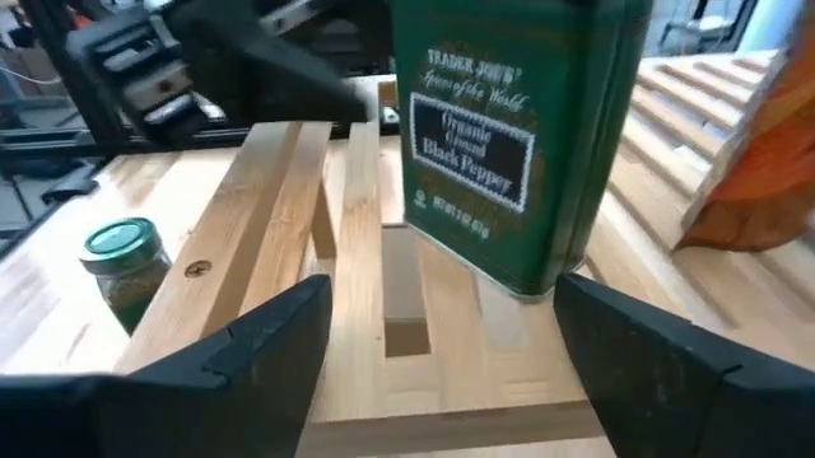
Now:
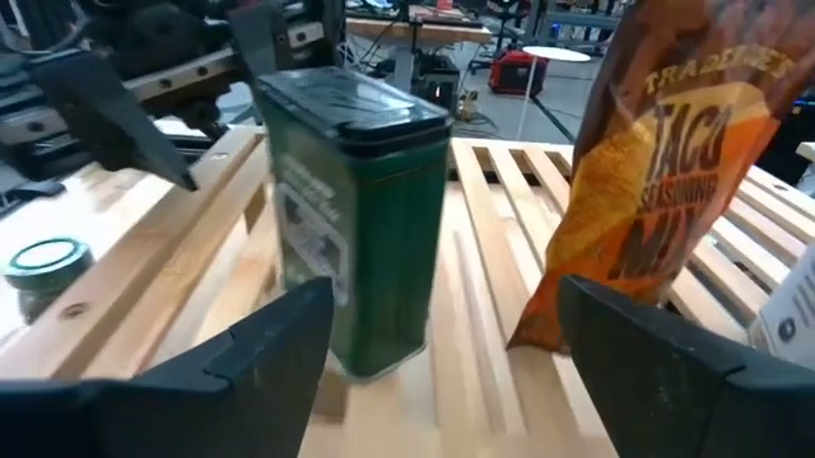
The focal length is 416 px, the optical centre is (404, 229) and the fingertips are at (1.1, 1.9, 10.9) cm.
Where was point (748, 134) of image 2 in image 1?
out of view
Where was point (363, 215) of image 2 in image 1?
[577, 82]
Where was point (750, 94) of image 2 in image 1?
out of view
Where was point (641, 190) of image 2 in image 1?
out of view
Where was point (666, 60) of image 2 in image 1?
out of view
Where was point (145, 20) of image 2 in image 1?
out of view
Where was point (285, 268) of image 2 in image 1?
[408, 200]
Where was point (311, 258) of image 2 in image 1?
[457, 175]
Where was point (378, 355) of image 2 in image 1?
[552, 269]
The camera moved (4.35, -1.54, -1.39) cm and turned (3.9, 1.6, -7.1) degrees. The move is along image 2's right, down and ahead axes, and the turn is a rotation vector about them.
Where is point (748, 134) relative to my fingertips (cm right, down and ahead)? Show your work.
Same point in image 1: out of view, so can't triangulate
Depth ≈ 11.7 cm
Right of the camera = (x - centre x) · depth / focal length = (748 - 404) · 11.7 / 416 = 9.7 cm
Down from the camera = (y - centre y) · depth / focal length = (134 - 229) · 11.7 / 416 = -2.7 cm
From the fingertips = (right, down, depth) - fingertips = (9.7, -2.7, 11.7) - (1.1, 1.9, 10.9) = (8.6, -4.6, 0.8) cm
Between the fingers? no
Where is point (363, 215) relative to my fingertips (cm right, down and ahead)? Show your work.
Same point in image 1: (577, 82)
Lens distortion: small
With the camera's turn undone = (577, 82) rotated by (-3.9, -1.6, 7.1) degrees = (575, 135)
Parallax in x = 575 - 363 = 212 px
Pixels from centre = 575 - 404 = 171 px
Depth = (focal length · move right - pixels from centre · move ahead) / parallax = (416 · 4.35 - 171 · (-1.39)) / 212 = (1809.6 - (-237.69)) / 212 = 2047.29 / 212 = 9.7 cm
Right of the camera = (x - centre x) · depth / focal length = (363 - 404) · 9.7 / 416 = -1.0 cm
Down from the camera = (y - centre y) · depth / focal length = (215 - 229) · 9.7 / 416 = -0.3 cm
From the fingertips = (right, down, depth) - fingertips = (-1.0, -0.3, 9.7) - (1.1, 1.9, 10.9) = (-2.1, -2.2, -1.2) cm
Between the fingers? no
